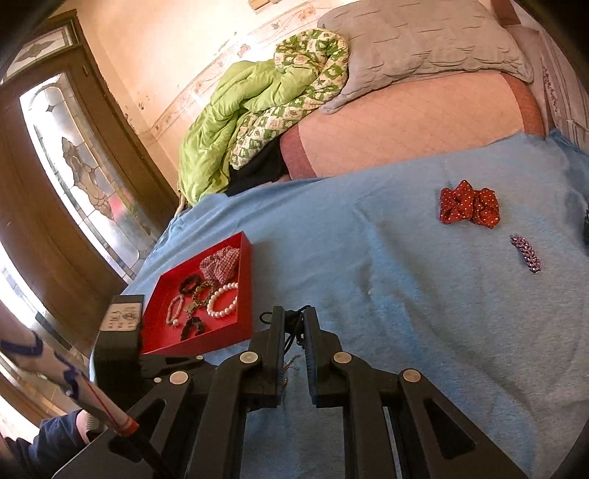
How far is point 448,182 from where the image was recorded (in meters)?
0.310

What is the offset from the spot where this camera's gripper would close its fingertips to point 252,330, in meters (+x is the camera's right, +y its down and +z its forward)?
(-0.051, 0.062, 0.149)

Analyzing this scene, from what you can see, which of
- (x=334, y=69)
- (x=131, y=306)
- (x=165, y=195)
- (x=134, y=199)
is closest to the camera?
(x=131, y=306)

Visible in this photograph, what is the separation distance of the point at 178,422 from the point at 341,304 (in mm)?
219

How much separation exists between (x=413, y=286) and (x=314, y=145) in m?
0.489

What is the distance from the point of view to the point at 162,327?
14.58 inches

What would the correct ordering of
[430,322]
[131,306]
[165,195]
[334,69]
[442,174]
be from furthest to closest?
[165,195] → [334,69] → [442,174] → [430,322] → [131,306]

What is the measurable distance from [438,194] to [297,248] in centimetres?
25.6

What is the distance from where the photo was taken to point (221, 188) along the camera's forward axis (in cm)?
77.8

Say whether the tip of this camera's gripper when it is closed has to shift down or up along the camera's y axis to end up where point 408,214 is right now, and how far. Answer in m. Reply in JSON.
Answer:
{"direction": "up", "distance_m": 0.096}

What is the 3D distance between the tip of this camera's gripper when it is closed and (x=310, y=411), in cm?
10.9

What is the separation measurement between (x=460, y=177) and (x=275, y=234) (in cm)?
37.9

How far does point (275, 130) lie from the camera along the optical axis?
598 millimetres

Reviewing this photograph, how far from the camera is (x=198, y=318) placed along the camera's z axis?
0.329 meters

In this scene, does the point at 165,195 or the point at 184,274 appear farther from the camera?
the point at 165,195

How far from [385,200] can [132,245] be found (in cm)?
121.2

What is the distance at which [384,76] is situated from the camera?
383mm

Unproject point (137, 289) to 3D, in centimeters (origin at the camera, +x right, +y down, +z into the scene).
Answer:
(-45.0, 10.4, 54.7)

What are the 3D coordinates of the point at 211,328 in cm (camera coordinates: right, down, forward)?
(-11.8, 11.1, 31.2)

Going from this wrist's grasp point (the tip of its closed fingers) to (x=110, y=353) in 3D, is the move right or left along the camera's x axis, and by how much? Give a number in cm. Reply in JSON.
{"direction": "left", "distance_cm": 9.9}

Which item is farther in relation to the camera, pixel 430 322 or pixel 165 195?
pixel 165 195

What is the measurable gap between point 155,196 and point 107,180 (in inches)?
12.85

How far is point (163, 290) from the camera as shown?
1.504 feet

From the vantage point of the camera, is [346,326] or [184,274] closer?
[346,326]

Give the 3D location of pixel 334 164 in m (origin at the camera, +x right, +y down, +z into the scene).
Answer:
(0.117, -0.244, 0.570)

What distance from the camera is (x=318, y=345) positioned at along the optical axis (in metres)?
0.088

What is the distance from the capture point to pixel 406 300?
0.207 m
